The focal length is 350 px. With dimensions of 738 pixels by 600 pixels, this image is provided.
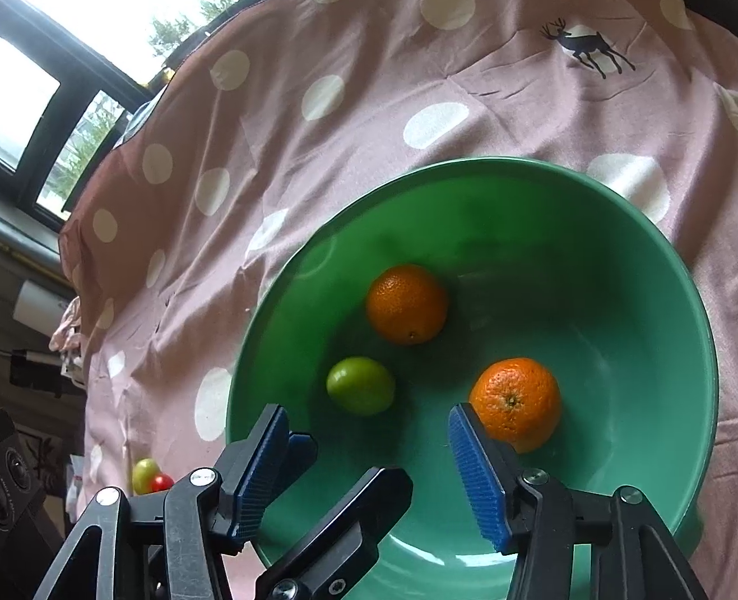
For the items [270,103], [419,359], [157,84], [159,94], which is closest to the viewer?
[419,359]

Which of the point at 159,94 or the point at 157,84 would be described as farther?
the point at 157,84

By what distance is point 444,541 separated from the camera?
0.464ft

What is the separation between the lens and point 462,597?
104 millimetres

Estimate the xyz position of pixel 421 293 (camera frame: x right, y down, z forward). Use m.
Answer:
(0.027, -0.003, 0.179)

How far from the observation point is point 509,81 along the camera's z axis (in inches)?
10.75

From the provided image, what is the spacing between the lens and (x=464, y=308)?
0.645 feet

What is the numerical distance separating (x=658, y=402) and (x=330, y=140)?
38.7cm

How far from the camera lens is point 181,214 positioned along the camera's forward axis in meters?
0.486

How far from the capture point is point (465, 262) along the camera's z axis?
19.9 centimetres

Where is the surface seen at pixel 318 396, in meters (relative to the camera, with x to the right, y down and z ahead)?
(-0.031, 0.059, 0.204)

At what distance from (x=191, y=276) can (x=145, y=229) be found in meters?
0.263

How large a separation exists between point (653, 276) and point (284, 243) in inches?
10.37

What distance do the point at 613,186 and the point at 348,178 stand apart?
0.763 feet

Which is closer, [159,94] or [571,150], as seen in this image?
[571,150]

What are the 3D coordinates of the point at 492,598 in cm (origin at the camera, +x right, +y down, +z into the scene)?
(5.2, 12.3, 9.7)

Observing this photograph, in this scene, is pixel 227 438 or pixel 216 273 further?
pixel 216 273

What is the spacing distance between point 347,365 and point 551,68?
1.103ft

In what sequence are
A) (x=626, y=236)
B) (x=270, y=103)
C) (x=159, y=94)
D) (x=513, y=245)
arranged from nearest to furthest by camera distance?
(x=626, y=236) < (x=513, y=245) < (x=270, y=103) < (x=159, y=94)

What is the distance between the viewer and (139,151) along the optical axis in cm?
46.0

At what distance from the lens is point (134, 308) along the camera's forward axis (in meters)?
0.515

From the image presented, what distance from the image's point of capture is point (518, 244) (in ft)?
0.569

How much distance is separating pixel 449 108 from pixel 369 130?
0.091 m
